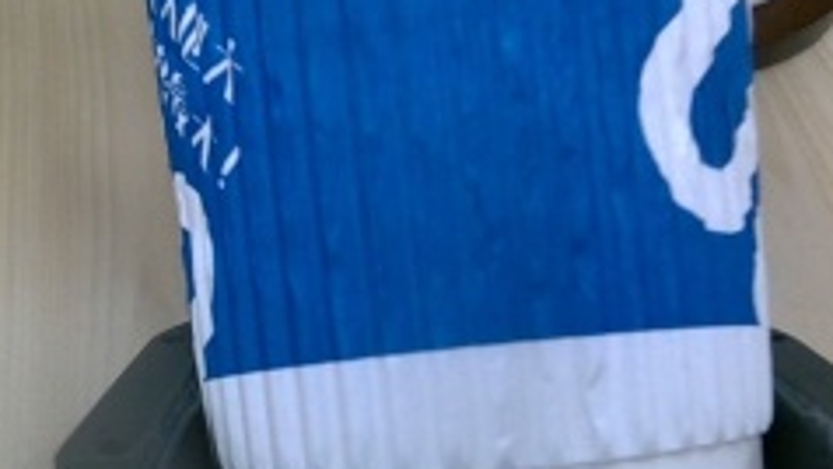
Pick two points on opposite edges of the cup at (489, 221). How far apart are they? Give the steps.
True size ≈ 5.2 cm
Endpoints: (188, 240), (754, 206)
Size in pixels = √((754 − 188)² + (240 − 206)²) = 567 px
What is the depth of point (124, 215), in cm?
23.6
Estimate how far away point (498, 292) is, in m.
0.063
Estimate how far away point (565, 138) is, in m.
0.062
